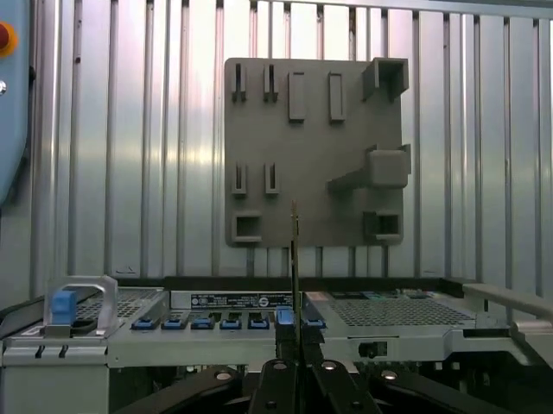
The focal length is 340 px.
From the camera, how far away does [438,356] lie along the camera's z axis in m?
0.231

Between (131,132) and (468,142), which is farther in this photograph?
(468,142)

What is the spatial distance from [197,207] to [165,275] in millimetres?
84

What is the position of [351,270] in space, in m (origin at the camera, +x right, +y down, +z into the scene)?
(0.089, 0.068, 0.400)

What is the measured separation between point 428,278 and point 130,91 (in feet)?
1.317

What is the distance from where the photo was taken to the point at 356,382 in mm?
106

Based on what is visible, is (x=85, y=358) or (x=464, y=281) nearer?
(x=85, y=358)

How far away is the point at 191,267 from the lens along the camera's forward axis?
385mm

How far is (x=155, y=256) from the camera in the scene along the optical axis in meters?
0.383

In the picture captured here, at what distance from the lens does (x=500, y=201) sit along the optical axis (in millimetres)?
417

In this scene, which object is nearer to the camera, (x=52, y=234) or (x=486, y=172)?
(x=52, y=234)

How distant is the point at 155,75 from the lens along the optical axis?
0.390 metres

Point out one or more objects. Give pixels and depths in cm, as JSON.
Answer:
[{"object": "grey holder tray", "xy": [295, 147], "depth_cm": 39.1}]

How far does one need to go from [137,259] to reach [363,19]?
1.275 feet

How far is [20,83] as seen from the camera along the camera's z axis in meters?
0.346

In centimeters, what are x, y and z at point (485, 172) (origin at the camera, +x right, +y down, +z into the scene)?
(25.8, -4.9, 41.7)

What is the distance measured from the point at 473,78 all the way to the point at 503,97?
0.044 meters

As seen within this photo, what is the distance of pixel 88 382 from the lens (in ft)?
0.710
